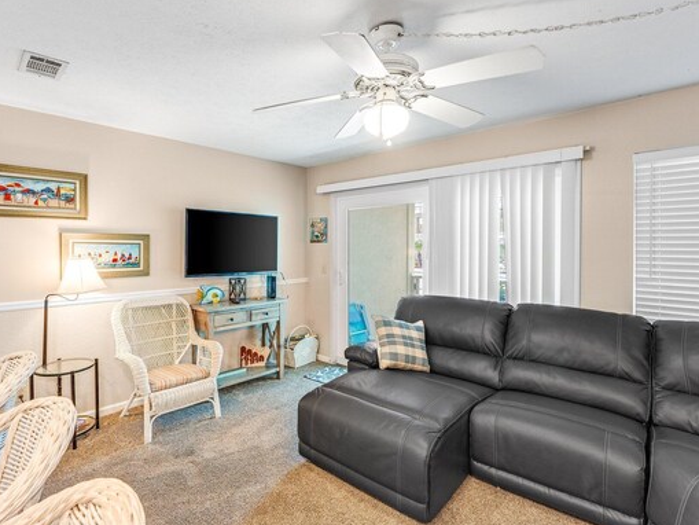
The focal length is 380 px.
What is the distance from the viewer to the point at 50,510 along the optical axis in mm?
716

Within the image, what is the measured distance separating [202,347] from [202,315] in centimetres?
31

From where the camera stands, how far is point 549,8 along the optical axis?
5.62ft

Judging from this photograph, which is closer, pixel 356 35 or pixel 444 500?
pixel 356 35

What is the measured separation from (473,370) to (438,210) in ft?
5.03

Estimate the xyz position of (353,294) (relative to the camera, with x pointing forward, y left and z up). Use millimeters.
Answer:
(4526, -31, -371)

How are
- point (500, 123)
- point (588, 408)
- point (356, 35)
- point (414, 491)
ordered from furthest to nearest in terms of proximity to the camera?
point (500, 123)
point (588, 408)
point (414, 491)
point (356, 35)

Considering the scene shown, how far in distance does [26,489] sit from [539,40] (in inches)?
103

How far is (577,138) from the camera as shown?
306 cm

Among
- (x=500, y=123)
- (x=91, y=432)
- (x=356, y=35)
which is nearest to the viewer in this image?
(x=356, y=35)

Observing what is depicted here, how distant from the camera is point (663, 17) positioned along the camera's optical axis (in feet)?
5.99

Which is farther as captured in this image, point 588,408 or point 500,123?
point 500,123

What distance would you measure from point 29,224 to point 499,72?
3.21 meters

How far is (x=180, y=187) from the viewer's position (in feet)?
11.7

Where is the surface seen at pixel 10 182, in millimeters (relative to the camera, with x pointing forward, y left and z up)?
(2540, 2438, 578)

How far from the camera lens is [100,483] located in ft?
2.47

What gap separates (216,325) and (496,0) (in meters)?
3.10

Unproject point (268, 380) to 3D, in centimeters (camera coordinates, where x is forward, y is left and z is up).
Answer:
(404, 87, -124)

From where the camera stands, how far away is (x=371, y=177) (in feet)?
13.7

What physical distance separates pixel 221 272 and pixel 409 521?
266 centimetres

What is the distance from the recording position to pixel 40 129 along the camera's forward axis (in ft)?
8.76

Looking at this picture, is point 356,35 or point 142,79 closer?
point 356,35

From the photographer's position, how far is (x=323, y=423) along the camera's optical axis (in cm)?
236
